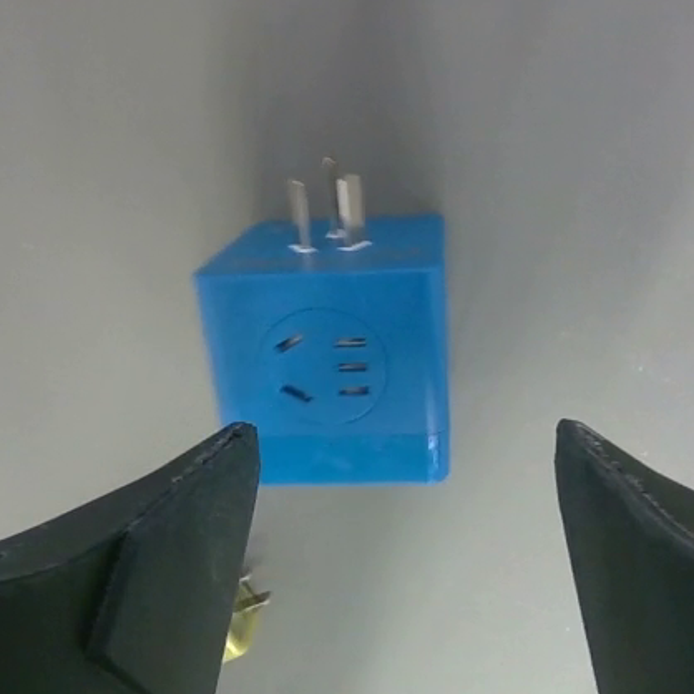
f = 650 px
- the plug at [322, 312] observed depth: 15 centimetres
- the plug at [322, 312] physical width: 6 centimetres
